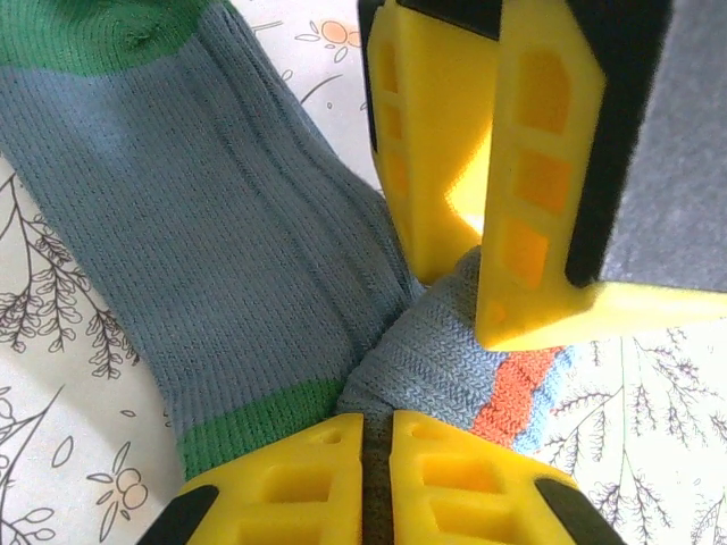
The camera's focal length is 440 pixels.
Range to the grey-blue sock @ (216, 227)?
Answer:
I'd say 12.1 cm.
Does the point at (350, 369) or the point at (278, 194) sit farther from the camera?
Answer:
Farther: the point at (278, 194)
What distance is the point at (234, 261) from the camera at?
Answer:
Its depth is about 11.7 cm.
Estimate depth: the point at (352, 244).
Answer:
It's 11.9 cm away.
